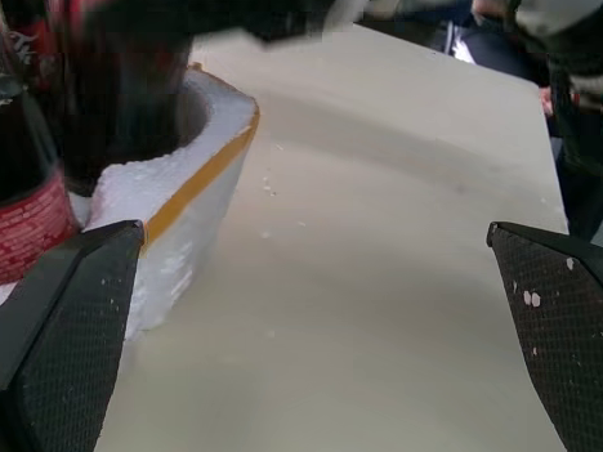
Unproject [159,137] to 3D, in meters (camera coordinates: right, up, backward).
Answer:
(-0.058, 0.036, -0.203)

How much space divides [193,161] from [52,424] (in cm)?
15.3

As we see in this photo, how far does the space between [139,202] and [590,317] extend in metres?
0.148

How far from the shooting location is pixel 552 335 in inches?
3.32

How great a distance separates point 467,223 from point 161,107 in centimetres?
26.2

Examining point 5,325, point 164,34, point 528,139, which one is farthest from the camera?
point 528,139

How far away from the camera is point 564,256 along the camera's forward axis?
8.3 centimetres

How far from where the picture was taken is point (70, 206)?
0.555 ft

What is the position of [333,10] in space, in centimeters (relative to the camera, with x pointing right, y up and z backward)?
(1.2, 7.9, -18.3)

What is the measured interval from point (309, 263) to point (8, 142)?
202 millimetres

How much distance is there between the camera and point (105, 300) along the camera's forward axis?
8.1cm

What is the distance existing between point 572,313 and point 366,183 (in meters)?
0.314

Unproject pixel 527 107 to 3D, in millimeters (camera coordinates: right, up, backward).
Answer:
(254, 134, -578)

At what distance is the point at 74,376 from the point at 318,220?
0.914ft

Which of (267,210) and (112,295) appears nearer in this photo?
(112,295)

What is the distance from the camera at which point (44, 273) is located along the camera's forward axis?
7.1 centimetres

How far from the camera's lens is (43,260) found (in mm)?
74

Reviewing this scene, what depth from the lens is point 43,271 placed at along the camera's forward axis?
7.2 cm

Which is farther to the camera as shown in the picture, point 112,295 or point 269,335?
point 269,335

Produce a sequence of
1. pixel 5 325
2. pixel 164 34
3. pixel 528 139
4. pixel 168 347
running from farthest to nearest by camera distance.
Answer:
pixel 528 139 → pixel 168 347 → pixel 164 34 → pixel 5 325

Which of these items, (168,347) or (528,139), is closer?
(168,347)

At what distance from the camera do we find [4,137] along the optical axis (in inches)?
5.23

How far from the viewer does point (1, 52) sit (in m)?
0.131
